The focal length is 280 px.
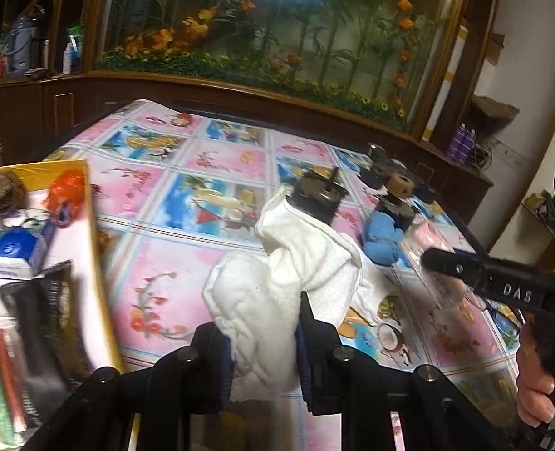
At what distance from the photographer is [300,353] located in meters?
0.08

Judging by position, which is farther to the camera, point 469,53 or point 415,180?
point 469,53

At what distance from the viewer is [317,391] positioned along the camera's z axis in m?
0.07

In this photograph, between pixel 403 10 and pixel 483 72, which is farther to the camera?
pixel 483 72

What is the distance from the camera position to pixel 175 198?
0.34 m

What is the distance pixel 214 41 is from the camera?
43.97 inches

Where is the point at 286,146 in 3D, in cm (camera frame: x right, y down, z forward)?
(2.0, -17.4, 59.7)

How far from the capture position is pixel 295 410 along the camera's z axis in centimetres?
16.8

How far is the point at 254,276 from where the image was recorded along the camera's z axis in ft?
0.31

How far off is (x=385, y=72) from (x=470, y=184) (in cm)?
82.1

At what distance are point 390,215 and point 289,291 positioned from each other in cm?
29.0

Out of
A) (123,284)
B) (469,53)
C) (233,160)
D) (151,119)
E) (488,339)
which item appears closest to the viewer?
(123,284)

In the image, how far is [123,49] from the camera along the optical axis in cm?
106.9

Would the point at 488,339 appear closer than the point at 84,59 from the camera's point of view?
Yes

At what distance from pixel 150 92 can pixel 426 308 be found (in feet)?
4.58

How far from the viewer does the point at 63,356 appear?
4.42 inches

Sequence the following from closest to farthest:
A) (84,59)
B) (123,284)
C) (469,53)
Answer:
(123,284)
(84,59)
(469,53)

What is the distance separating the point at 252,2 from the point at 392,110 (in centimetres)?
92.4

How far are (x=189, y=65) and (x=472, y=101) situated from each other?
63.19 inches

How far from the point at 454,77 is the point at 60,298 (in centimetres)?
192.9

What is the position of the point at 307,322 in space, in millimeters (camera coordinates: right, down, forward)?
(11, 34, 93)

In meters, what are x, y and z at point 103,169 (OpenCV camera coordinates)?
(-0.251, -0.082, 0.341)

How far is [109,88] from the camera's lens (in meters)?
1.10
